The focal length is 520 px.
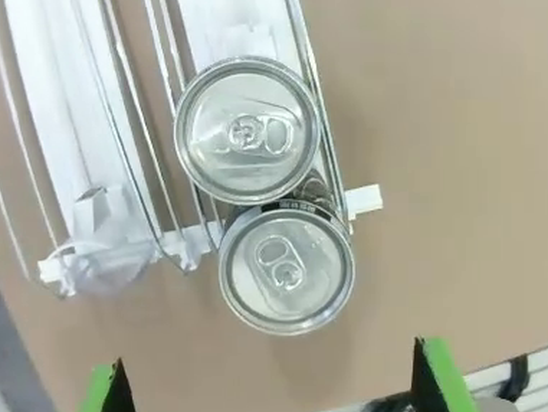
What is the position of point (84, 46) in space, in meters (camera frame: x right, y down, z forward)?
(-0.122, -0.103, 0.313)

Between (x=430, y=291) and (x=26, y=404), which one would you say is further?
(x=26, y=404)

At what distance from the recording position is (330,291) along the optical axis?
0.206m

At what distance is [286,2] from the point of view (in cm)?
31.2

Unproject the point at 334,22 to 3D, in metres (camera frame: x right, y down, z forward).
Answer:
(0.039, -0.116, 0.318)

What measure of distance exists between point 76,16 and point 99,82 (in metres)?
0.047

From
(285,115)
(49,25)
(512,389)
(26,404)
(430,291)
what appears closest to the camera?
(285,115)

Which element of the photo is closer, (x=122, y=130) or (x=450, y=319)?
(x=122, y=130)

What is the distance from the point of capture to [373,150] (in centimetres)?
34.1

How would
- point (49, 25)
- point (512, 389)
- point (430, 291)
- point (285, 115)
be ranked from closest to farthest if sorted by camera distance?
point (285, 115) < point (49, 25) < point (430, 291) < point (512, 389)

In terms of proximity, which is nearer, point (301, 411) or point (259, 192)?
point (259, 192)

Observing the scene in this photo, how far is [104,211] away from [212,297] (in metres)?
0.103

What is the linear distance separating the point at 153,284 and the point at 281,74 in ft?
0.740

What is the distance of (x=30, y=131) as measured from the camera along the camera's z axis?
33.1 centimetres

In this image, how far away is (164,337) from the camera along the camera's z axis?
378mm

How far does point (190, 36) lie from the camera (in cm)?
31.1

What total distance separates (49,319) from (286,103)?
28.8 centimetres

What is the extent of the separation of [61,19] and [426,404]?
1.011ft

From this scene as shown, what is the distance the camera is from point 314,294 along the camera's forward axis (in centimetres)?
20.6

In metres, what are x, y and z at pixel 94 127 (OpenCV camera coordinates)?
(-0.118, -0.051, 0.327)

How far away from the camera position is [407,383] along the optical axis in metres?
0.390

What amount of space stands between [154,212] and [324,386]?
187mm

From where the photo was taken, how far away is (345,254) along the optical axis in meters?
0.204
